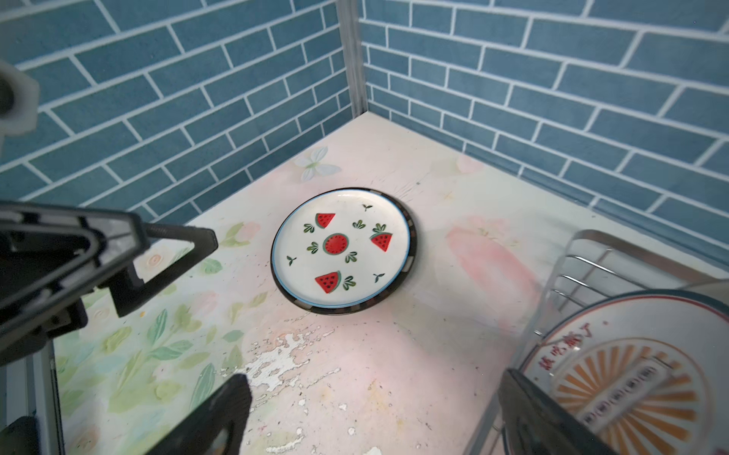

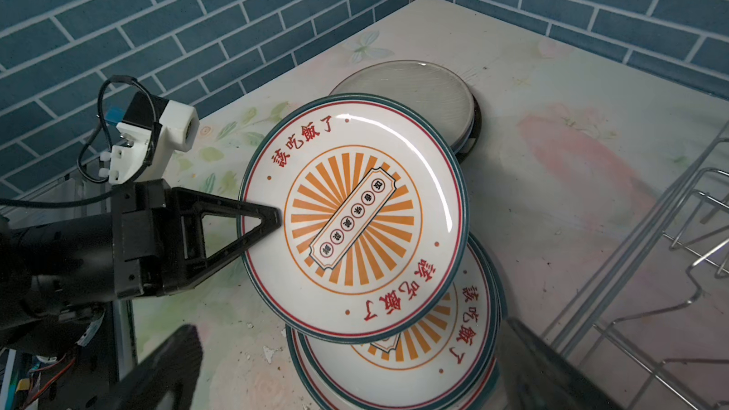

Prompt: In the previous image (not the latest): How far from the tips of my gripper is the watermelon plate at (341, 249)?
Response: Around 30.9 centimeters, I'd say.

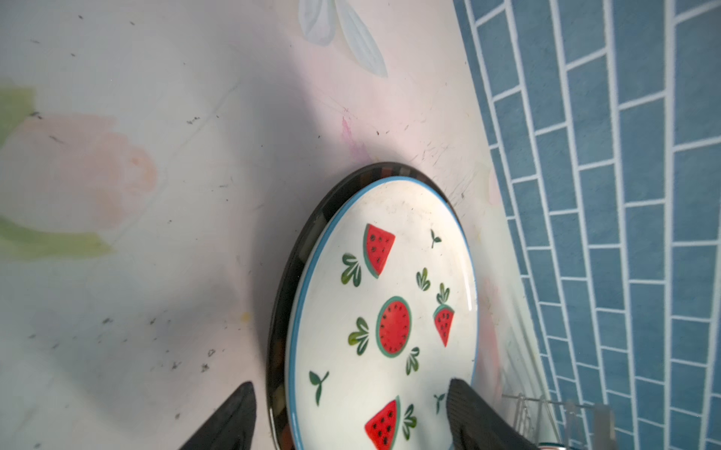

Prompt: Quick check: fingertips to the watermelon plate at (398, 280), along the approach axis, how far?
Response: Approx. 10.6 centimeters.

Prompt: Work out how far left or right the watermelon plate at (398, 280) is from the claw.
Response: Around 4.0 centimeters to the right.

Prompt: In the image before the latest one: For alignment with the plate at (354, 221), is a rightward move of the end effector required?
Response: yes

